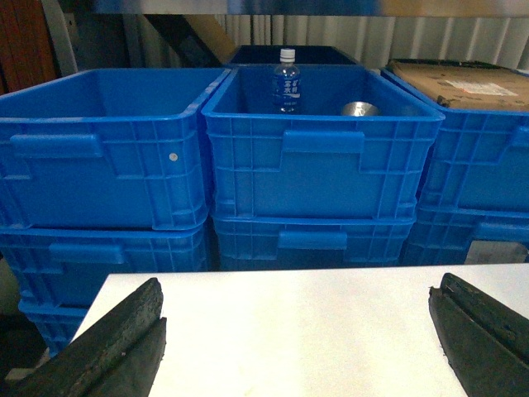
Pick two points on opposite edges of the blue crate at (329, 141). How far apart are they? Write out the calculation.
Physical size ≈ 29.1 cm
Edge pixels: (211, 140), (432, 143)
Size in the image = √((432 - 211)² + (143 - 140)²) = 221 px
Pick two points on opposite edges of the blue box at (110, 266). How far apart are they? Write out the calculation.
Physical size ≈ 30.5 cm
Edge pixels: (11, 268), (210, 265)
Size in the image = √((210 - 11)² + (268 - 265)²) = 199 px
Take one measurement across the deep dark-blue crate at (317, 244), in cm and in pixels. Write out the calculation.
Physical size ≈ 28.6 cm
Edge pixels: (219, 242), (401, 246)
Size in the image = √((401 - 219)² + (246 - 242)²) = 182 px
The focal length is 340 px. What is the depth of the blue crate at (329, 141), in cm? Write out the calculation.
Depth = focal length × physical size / size in the image = 340 × 29.1 / 221 = 44.8 cm
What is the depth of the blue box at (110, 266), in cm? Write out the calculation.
Depth = focal length × physical size / size in the image = 340 × 30.5 / 199 = 52.1 cm
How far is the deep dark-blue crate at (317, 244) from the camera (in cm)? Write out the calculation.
Depth = focal length × physical size / size in the image = 340 × 28.6 / 182 = 53.4 cm
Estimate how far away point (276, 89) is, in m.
0.71
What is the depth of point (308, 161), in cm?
44.9
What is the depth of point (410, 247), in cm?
57.9
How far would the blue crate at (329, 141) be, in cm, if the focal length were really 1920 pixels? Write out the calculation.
Depth = focal length × physical size / size in the image = 1920 × 29.1 / 221 = 252.8 cm
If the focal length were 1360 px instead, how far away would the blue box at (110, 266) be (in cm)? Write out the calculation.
Depth = focal length × physical size / size in the image = 1360 × 30.5 / 199 = 208.4 cm
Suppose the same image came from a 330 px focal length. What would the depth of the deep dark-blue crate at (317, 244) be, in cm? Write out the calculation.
Depth = focal length × physical size / size in the image = 330 × 28.6 / 182 = 51.9 cm
